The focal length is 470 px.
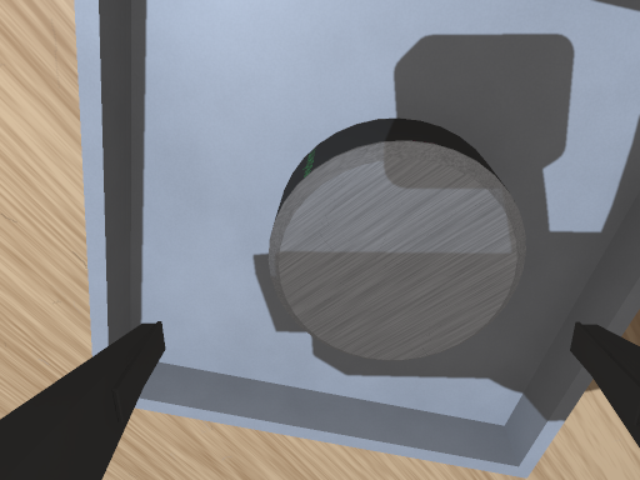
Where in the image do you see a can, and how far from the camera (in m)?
[395,241], 0.149 m

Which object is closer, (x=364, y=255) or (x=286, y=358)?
(x=364, y=255)

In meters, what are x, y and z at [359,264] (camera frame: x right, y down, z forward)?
(0.013, 0.008, 0.154)

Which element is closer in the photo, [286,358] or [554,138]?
[554,138]

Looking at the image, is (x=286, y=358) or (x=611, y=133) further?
(x=286, y=358)

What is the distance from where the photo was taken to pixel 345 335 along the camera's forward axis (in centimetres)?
16.9

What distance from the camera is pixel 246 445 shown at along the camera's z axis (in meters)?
0.258

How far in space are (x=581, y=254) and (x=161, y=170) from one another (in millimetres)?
167

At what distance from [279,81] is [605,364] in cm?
12.6

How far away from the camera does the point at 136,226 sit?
0.192m

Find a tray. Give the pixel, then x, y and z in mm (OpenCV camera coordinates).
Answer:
(230, 149), at (-33, -33, 174)

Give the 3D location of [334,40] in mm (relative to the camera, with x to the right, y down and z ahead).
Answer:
(5, -65, 154)

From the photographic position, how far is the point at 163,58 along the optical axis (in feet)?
0.525

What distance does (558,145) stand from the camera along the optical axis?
6.58 inches

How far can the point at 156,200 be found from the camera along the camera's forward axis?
186 mm

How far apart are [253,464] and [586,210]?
0.214 m

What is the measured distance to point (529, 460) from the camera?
0.214 metres

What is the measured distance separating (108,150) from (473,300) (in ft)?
0.432

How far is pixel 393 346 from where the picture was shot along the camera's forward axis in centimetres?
17.0
